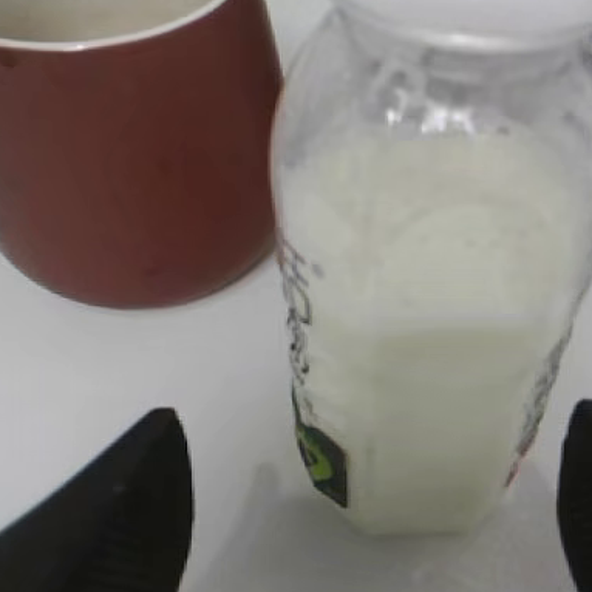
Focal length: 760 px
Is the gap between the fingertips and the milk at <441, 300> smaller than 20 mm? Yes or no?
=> No.
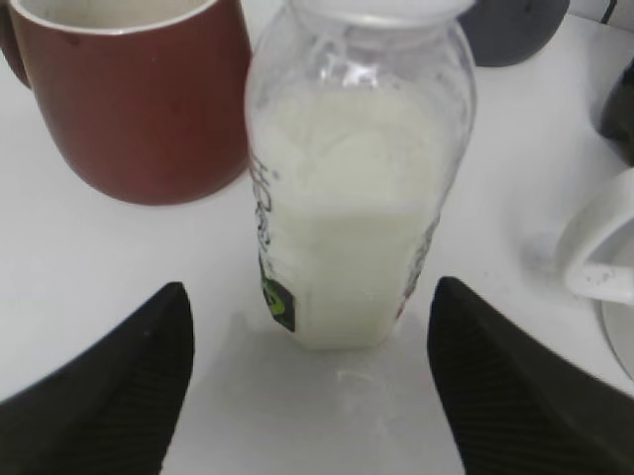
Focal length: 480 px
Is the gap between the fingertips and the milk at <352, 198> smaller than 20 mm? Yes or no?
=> No.
